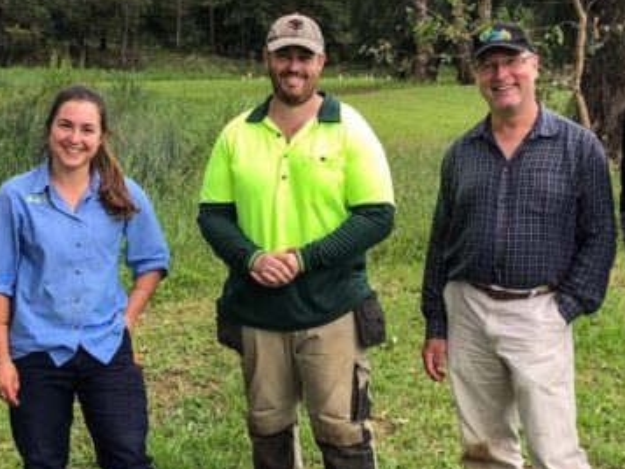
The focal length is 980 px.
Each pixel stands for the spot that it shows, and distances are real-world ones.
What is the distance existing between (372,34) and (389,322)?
32183mm

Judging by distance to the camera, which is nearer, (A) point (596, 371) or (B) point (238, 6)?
(A) point (596, 371)

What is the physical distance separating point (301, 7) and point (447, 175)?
140 ft

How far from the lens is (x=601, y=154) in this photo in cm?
295

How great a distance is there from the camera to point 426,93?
929 inches

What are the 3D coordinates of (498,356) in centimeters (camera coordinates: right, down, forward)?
(55, 36, 296)

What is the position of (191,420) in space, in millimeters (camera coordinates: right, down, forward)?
(-563, 869, 4541)

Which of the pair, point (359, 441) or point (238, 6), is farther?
point (238, 6)

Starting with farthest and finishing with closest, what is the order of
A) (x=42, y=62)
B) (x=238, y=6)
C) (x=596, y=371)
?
(x=238, y=6) → (x=42, y=62) → (x=596, y=371)

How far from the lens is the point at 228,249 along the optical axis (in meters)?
3.03

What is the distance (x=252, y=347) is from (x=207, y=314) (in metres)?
3.06

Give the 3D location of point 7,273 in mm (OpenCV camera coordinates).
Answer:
(-912, 118, 2882)

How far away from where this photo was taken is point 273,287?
9.93 feet

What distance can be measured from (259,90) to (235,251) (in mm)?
21433

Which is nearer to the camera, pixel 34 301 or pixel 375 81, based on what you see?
pixel 34 301

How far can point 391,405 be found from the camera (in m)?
4.68

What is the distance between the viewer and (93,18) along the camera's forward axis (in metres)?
42.1

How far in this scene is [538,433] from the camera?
9.50 feet

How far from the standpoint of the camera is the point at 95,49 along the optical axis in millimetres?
42626

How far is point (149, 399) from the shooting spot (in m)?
4.77

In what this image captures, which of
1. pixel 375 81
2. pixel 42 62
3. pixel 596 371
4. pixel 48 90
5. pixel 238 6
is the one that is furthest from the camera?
pixel 238 6

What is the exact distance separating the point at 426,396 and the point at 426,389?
0.09m

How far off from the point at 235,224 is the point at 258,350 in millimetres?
408
